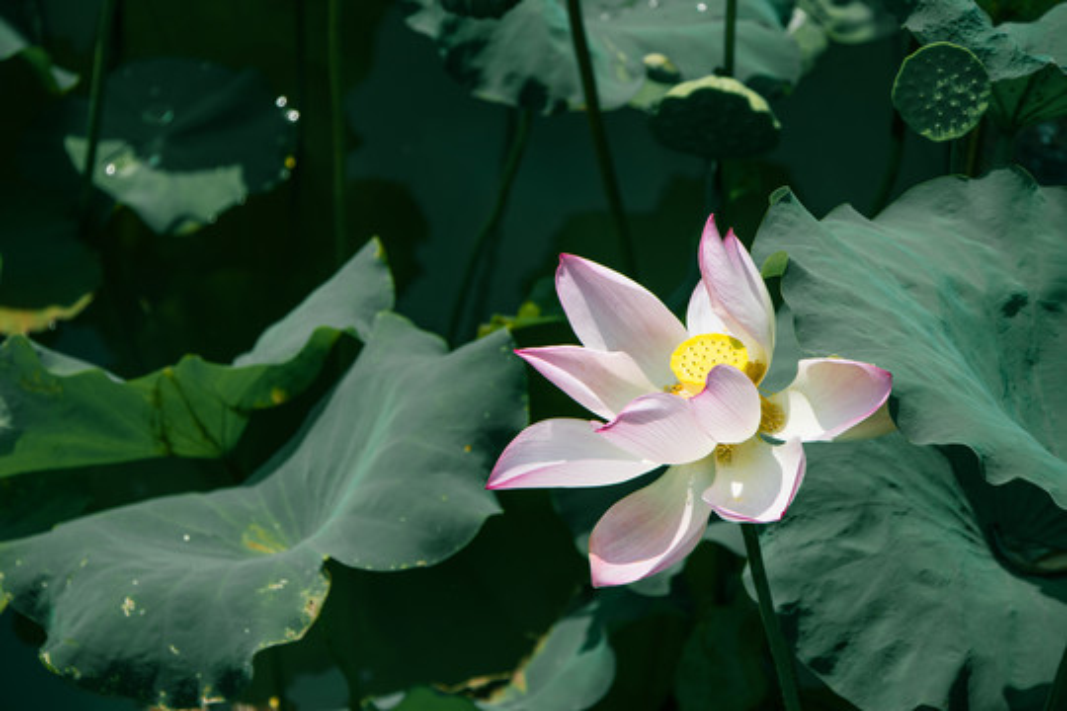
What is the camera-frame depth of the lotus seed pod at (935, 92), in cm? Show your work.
Edges: (940, 41), (940, 142)
Actual span across the view ≈ 7.1 cm
Span in the image = 142 − 41 = 101 px
Focal length ≈ 3080 px
Distance = focal length × actual span ÷ span in the image = 3080 × 7.1 ÷ 101 = 216.5 cm
